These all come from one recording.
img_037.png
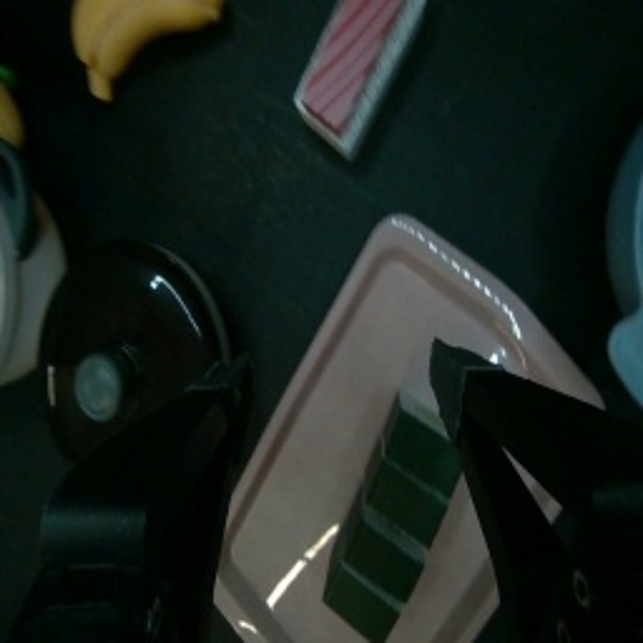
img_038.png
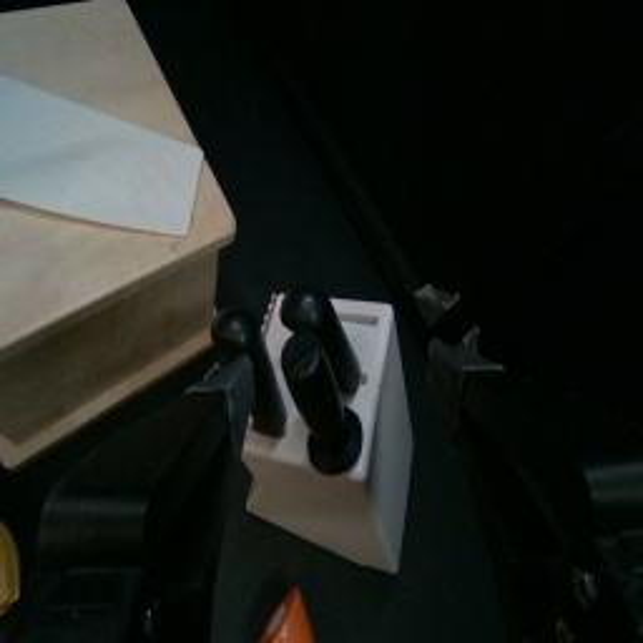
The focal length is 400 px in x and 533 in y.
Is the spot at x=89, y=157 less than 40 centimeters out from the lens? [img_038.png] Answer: yes
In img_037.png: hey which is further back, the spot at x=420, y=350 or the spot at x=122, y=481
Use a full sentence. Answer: In terms of distance to the camera, between the spot at x=420, y=350 and the spot at x=122, y=481 the larger belongs to the spot at x=420, y=350.
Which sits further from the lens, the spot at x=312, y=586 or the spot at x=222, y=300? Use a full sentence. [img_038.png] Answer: Looking at the spot at x=222, y=300 and the spot at x=312, y=586, the one further back is the spot at x=222, y=300.
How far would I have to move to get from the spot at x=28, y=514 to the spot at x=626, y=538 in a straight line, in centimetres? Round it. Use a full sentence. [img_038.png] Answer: The straight-line distance between the spot at x=28, y=514 and the spot at x=626, y=538 is 28 centimeters.
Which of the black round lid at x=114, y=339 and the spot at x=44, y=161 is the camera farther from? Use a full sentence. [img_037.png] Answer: Of the black round lid at x=114, y=339 and the spot at x=44, y=161, the more remote from the camera is the spot at x=44, y=161.
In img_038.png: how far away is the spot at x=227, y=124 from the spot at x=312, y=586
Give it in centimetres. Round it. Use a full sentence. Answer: distance from the spot at x=312, y=586 to the spot at x=227, y=124 is roughly 30 centimeters
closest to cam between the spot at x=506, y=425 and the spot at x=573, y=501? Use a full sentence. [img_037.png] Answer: Of the spot at x=506, y=425 and the spot at x=573, y=501, nearest the camera position is the spot at x=573, y=501.
